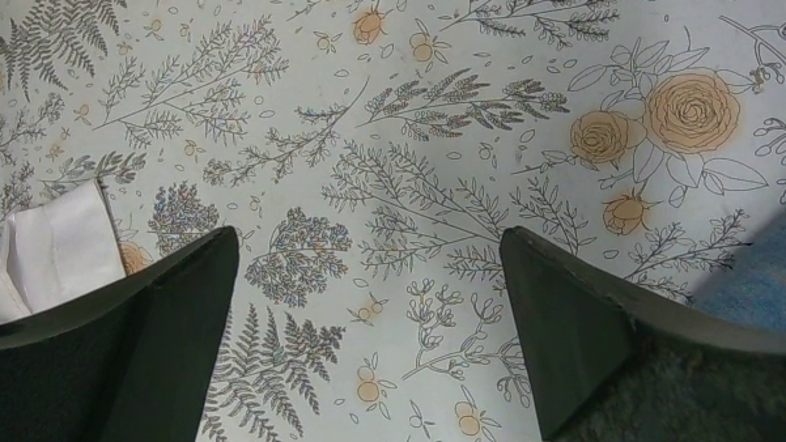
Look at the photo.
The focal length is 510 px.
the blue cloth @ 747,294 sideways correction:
Right by 15cm.
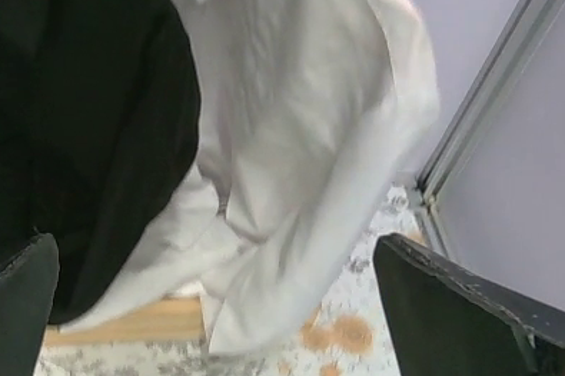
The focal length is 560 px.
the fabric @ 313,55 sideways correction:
Right by 6cm.
